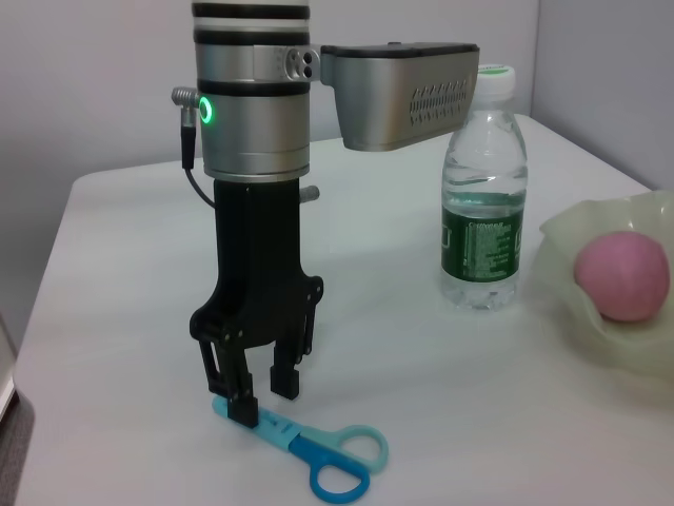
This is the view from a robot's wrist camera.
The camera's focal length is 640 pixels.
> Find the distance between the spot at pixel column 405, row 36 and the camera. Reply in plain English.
Looking through the camera, the spot at pixel column 405, row 36 is about 827 millimeters away.
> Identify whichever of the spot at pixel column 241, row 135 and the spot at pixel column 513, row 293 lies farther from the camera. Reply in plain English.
For the spot at pixel column 241, row 135 versus the spot at pixel column 513, row 293, the deeper object is the spot at pixel column 513, row 293.
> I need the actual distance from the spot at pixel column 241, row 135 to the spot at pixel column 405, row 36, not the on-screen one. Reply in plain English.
The vector from the spot at pixel column 241, row 135 to the spot at pixel column 405, row 36 has a length of 575 millimeters.
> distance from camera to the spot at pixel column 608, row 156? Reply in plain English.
Measured from the camera, the spot at pixel column 608, row 156 is 753 millimeters away.
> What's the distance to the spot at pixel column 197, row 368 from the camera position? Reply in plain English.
From the look of it, the spot at pixel column 197, row 368 is 461 millimeters from the camera.
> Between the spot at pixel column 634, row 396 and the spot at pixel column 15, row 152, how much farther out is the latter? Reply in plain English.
Depth-wise, the spot at pixel column 15, row 152 exceeds the spot at pixel column 634, row 396 by 360 millimeters.
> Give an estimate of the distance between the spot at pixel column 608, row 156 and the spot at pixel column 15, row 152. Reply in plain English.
The spot at pixel column 608, row 156 and the spot at pixel column 15, row 152 are 703 millimeters apart.
